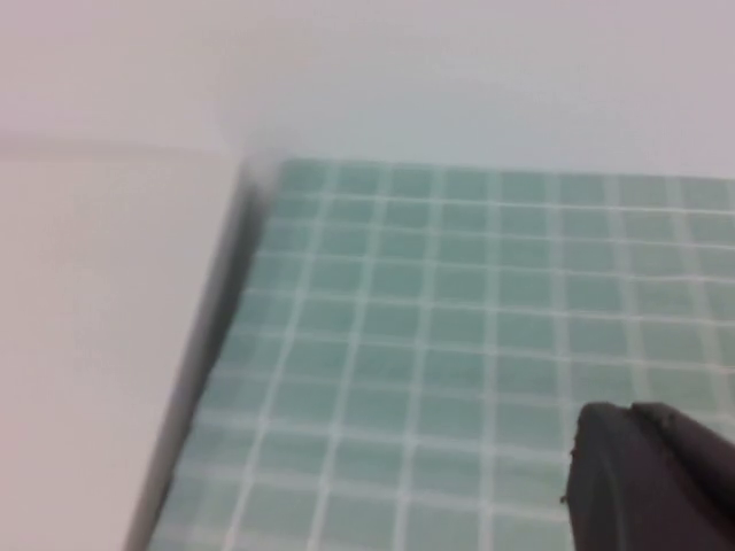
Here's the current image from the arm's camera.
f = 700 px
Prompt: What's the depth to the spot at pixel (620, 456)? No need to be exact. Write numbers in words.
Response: ninety-three millimetres

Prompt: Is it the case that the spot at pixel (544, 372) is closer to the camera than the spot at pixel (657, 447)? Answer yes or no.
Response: no

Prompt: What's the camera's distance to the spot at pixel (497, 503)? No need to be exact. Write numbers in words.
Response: four hundred forty-five millimetres

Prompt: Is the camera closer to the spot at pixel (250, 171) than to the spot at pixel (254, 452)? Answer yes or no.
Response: no

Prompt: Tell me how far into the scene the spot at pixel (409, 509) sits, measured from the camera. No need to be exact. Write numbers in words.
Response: four hundred forty-nine millimetres

